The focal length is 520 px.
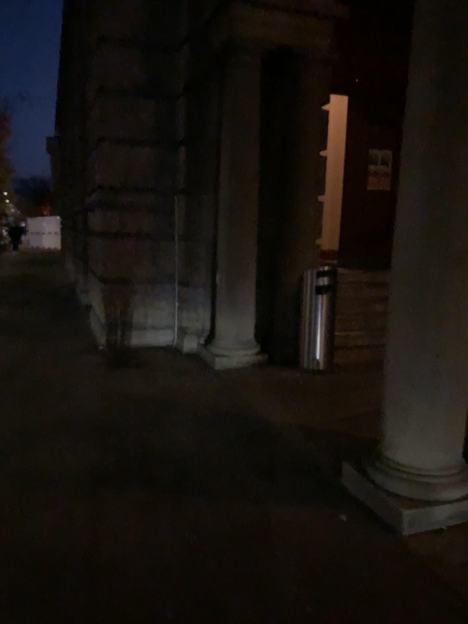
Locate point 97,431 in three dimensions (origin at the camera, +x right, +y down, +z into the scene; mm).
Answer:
(-928, 865, 3582)

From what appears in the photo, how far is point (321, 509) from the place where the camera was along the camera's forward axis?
265 cm

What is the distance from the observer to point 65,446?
334 cm

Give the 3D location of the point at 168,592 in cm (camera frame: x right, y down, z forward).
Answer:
(-25, 112, 204)

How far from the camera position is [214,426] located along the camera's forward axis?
12.2 feet

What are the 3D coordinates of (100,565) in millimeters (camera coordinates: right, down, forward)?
(-557, 1089, 2188)

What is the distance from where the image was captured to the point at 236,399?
170 inches

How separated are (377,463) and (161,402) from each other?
1999 millimetres

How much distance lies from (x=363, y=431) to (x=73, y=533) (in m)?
2.10

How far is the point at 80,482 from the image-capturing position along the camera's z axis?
2875mm

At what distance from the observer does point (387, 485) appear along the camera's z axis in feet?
8.63

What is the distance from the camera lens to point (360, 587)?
2.08 meters

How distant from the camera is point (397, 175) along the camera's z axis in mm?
2574

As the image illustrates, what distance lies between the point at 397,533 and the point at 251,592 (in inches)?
31.6

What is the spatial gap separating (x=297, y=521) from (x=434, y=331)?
1126 millimetres

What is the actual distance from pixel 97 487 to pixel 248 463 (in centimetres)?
89

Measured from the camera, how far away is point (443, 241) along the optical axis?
239 centimetres
